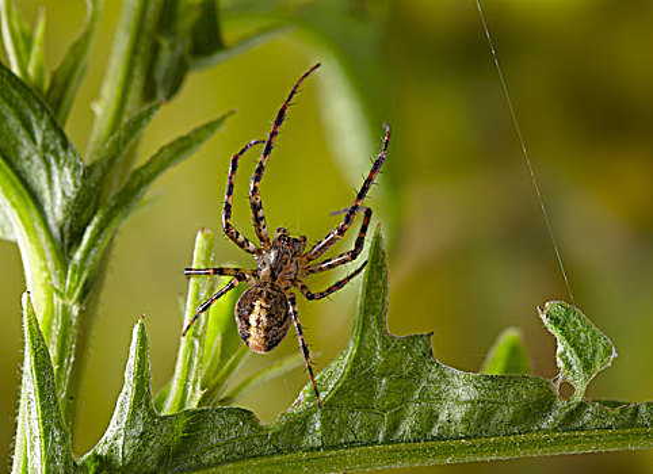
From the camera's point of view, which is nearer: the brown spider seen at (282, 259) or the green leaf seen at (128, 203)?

The green leaf.

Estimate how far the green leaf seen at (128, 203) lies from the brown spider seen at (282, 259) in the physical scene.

2.3cm.

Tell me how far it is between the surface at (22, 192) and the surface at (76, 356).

1.0cm.

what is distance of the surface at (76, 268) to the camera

6.8cm.

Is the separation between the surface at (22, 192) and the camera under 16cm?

Yes.

